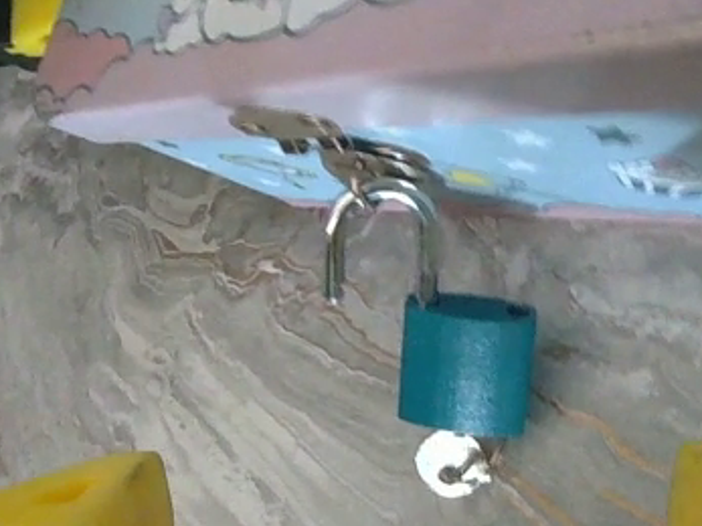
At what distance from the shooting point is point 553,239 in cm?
16.1

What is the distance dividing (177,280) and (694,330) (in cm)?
17.1

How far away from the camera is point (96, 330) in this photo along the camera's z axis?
0.292 meters

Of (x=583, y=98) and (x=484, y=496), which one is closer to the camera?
(x=583, y=98)

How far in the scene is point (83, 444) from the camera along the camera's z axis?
27.6cm

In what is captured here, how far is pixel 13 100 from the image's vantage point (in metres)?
0.425

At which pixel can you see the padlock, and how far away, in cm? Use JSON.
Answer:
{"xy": [468, 361], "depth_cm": 13.9}

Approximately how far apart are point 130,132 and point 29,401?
0.182 meters

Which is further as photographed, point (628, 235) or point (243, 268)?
point (243, 268)

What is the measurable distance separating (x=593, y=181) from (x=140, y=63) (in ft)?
0.285

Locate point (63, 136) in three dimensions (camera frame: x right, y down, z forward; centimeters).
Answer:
(-12.9, -5.7, 36.1)

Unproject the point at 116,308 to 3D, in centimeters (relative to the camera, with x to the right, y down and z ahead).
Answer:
(-8.1, 1.5, 28.5)

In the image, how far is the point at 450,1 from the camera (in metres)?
0.092

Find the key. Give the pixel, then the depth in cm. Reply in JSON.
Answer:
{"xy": [450, 462], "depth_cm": 16.4}

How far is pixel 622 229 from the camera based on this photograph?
0.150m

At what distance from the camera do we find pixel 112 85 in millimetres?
157

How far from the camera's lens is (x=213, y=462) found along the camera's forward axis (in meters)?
0.223

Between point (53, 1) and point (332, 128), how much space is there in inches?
5.28

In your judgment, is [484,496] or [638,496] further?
[484,496]
